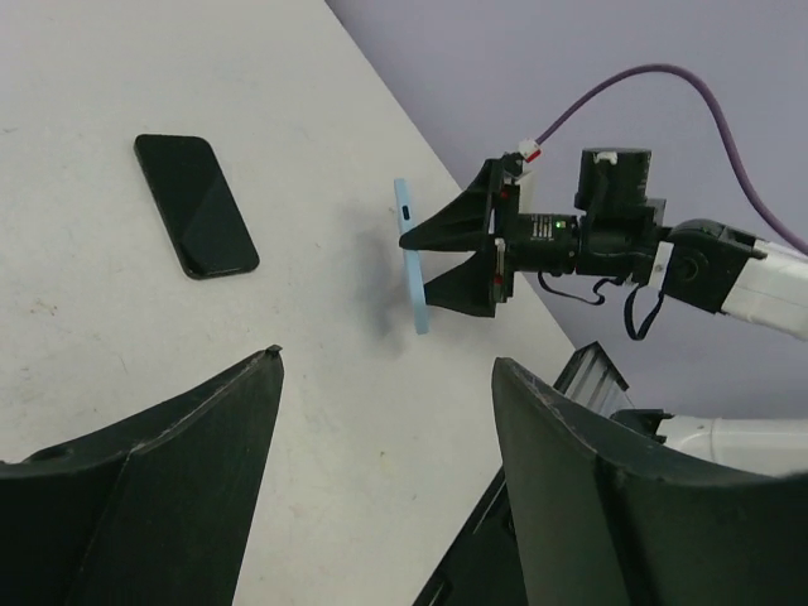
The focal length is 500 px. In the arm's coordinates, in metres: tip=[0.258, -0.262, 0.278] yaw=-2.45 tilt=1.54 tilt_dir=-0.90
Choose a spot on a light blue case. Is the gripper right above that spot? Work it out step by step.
Light blue case: pixel (422, 309)
Where the gripper would land: (146, 525)
Gap right in the picture: about 0.158 m
Gap up in the picture: about 0.195 m
Picture right, in the arm's axes = (cos(yaw), sin(yaw)) = (cos(-2.45), sin(-2.45)) = (-0.770, -0.638)
Picture up, in the arm's axes = (-sin(yaw), cos(yaw)) = (0.638, -0.770)
Move = gap right * picture right + gap up * picture up = 0.158 * (-0.770, -0.638) + 0.195 * (0.638, -0.770) = (0.003, -0.251) m
New position = tip + move = (0.258, -0.262) + (0.003, -0.251) = (0.261, -0.513) m
Length of the move = sqrt(0.003^2 + (-0.251)^2) = 0.251 m
Lined up (within 0.02 m)? 0.251 >= 0.02, so no
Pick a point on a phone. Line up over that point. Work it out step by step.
Phone: pixel (208, 234)
Where the gripper would land: (146, 525)
Gap right in the picture: about -0.024 m, ignoring height (the point only appears right of the landing spot because of the viewpoint)
Gap up in the picture: about 0.237 m
Picture right, in the arm's axes = (cos(yaw), sin(yaw)) = (cos(-2.45), sin(-2.45)) = (-0.770, -0.638)
Picture up, in the arm's axes = (-sin(yaw), cos(yaw)) = (0.638, -0.770)
Move = gap right * picture right + gap up * picture up = -0.024 * (-0.770, -0.638) + 0.237 * (0.638, -0.770) = (0.170, -0.167) m
New position = tip + move = (0.258, -0.262) + (0.170, -0.167) = (0.428, -0.429) m
Length of the move = sqrt(0.170^2 + (-0.167)^2) = 0.238 m
Lined up to begin with (within 0.02 m)? 0.238 >= 0.02, so no
